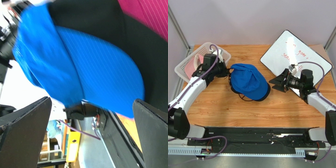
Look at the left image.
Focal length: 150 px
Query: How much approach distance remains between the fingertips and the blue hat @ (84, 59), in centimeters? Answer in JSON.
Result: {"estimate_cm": 6.3}
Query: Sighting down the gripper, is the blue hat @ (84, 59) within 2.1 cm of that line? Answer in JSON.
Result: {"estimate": true}
